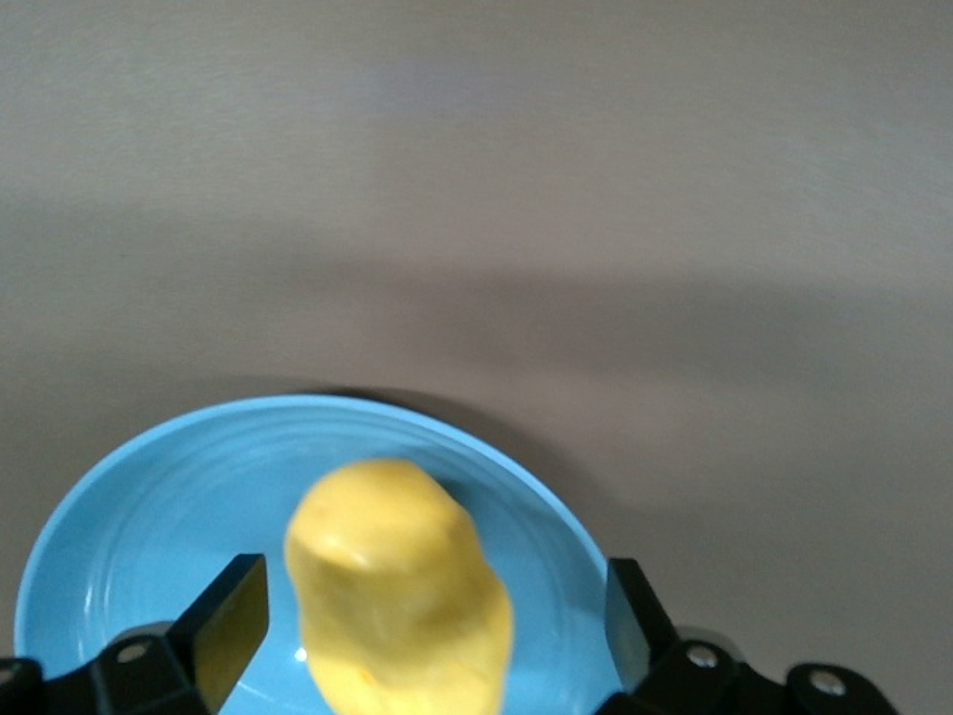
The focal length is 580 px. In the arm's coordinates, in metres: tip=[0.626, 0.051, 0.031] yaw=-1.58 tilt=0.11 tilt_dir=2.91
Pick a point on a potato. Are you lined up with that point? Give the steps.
Potato: pixel (396, 583)
Spot straight below the gripper: (442, 569)
Error right in the image ≈ -0.010 m
Error up in the image ≈ 0.006 m, ignoring height (the point only appears below the landing spot because of the viewpoint)
Image right, in the arm's axes = (cos(yaw), sin(yaw)) = (cos(-1.58), sin(-1.58)) = (-0.009, -1.000)
Image up, in the arm's axes = (-sin(yaw), cos(yaw)) = (1.000, -0.009)
Move = error right × image right + error up × image up = -0.010 × (-0.009, -1.000) + 0.006 × (1.000, -0.009) = (0.006, 0.010) m
New position = tip + move = (0.626, 0.051) + (0.006, 0.010) = (0.632, 0.061) m
Length of the move = √(0.006² + 0.010²) = 0.012 m
Lined up (within 0.02 m)? 0.012 < 0.02, so yes
